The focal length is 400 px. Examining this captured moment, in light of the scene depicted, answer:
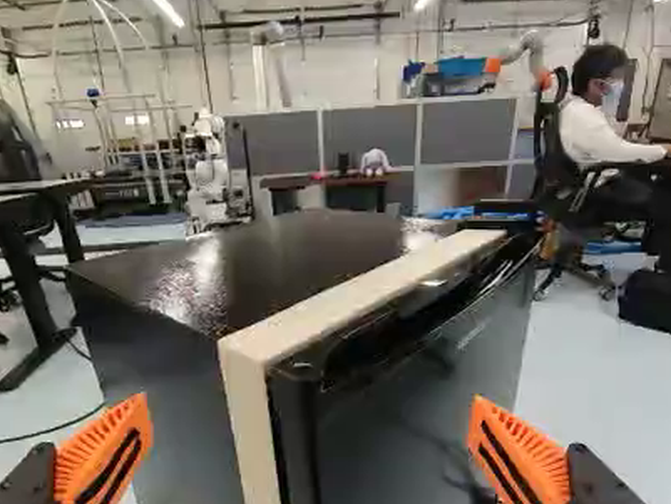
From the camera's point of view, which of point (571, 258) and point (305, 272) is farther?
point (571, 258)

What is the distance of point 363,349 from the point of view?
0.906ft

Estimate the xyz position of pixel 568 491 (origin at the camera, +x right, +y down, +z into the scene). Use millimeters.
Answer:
(68, 70, 111)

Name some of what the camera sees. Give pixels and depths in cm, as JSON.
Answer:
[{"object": "pale strip", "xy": [265, 476], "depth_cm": 27.4}]

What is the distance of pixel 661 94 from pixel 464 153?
17.611 feet

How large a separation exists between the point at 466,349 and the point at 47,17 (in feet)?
24.025

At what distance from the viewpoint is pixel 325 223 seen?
65.1 cm

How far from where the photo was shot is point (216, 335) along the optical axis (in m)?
0.278

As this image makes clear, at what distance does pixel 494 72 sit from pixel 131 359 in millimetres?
4299

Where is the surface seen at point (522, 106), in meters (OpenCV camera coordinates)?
(1.644, -1.255, 3.881)

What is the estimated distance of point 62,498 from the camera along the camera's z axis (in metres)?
0.103

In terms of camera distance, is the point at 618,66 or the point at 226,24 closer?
the point at 618,66

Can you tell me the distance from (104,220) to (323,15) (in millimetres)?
4491

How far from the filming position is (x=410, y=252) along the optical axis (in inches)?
18.59

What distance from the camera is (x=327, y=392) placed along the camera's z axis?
0.237 m

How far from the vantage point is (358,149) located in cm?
369.5

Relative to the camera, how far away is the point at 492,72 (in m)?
3.985

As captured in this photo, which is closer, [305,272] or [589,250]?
[305,272]
